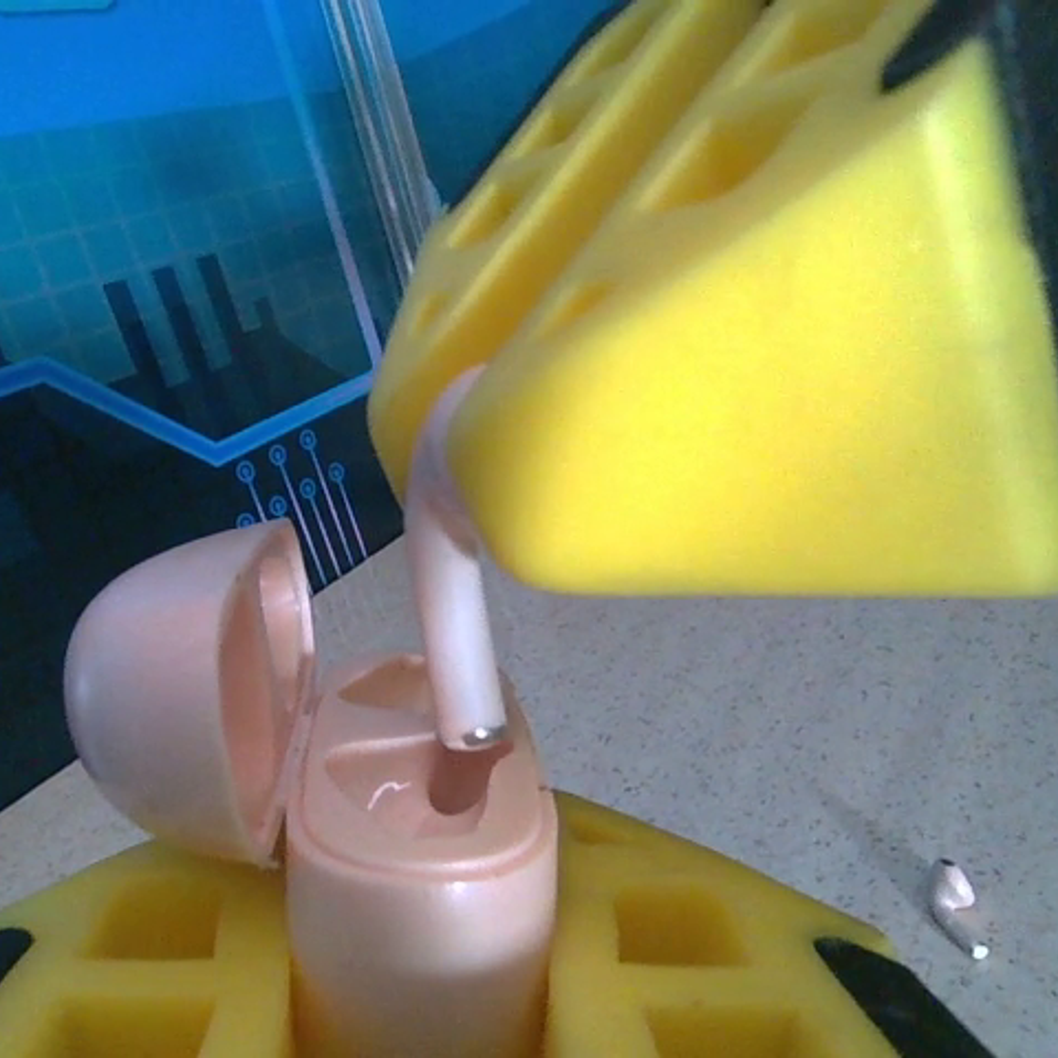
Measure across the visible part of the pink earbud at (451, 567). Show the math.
Physical size ≈ 2.8 cm
Endpoints: (439, 398), (465, 750)
Apparent size = √((465 − 439)² + (750 − 398)²) = 353 px
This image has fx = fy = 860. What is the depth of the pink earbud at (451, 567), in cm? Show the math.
Distance = focal length × physical size / apparent size = 860 × 2.8 / 353 = 6.8 cm
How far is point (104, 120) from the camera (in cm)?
62.0
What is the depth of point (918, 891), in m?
0.306
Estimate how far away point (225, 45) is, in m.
0.695
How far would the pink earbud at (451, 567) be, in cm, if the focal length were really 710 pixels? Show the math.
Distance = focal length × physical size / apparent size = 710 × 2.8 / 353 = 5.6 cm
